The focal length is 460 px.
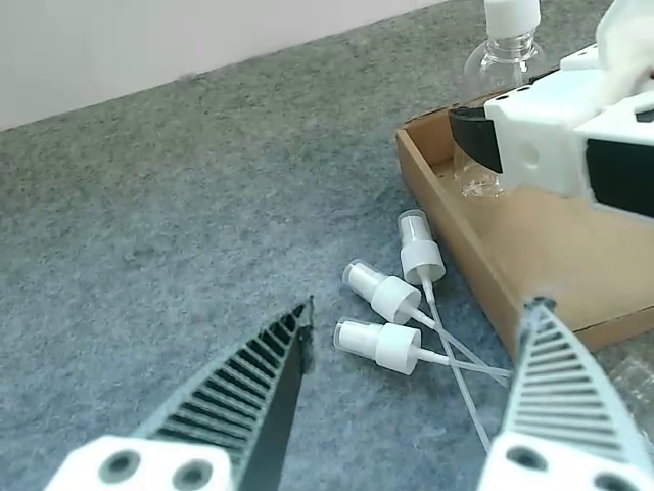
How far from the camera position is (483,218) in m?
0.28

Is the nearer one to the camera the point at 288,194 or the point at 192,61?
the point at 288,194

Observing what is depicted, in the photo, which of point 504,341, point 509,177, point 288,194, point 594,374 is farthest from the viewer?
point 288,194

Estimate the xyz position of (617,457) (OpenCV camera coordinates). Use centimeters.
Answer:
(4.6, 3.4, 7.3)

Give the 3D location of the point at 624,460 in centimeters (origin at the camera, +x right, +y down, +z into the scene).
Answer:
(4.7, 3.4, 7.2)

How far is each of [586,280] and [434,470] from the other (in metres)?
0.13

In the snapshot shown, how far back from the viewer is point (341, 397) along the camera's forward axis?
23.4 centimetres

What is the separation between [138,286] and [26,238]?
0.11m

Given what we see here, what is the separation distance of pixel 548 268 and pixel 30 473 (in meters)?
0.29

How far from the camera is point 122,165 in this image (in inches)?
14.55

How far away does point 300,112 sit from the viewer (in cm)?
37.4

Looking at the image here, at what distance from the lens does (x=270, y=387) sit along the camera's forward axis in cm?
9.9

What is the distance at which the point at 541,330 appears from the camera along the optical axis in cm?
10.6

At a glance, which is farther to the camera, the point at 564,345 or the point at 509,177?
the point at 509,177

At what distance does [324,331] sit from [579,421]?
0.601 feet

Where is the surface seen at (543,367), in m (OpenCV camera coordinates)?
(0.044, 0.025, 0.095)

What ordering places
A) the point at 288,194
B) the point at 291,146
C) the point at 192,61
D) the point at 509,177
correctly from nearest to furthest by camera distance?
1. the point at 509,177
2. the point at 288,194
3. the point at 291,146
4. the point at 192,61

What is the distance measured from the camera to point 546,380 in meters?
0.09

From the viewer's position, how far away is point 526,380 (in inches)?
3.61

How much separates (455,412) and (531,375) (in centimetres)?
14.1

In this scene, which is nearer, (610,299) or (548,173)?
(548,173)

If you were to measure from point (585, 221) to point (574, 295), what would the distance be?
5.0cm

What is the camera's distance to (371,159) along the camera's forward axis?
33.0 cm
